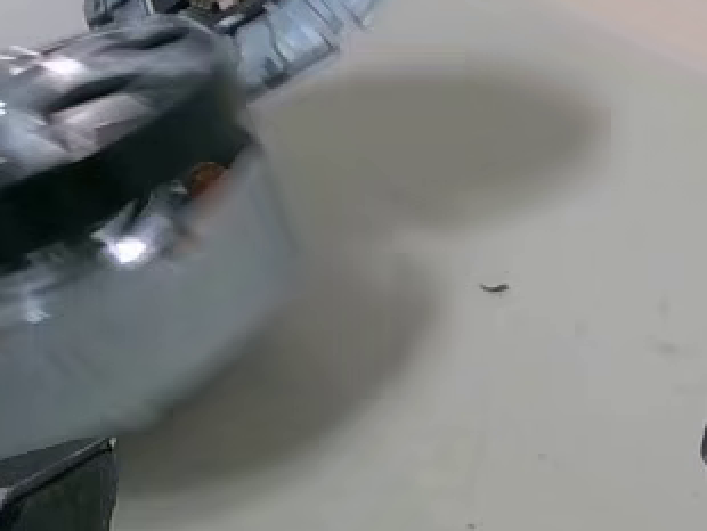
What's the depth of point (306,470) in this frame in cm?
17.5 centimeters

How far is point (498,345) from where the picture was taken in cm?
19.9 centimeters

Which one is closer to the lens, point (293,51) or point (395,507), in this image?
point (395,507)

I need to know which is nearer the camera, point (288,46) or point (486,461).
point (486,461)

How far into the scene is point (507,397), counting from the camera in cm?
18.7 centimeters

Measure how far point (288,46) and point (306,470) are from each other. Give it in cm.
9.7 centimeters

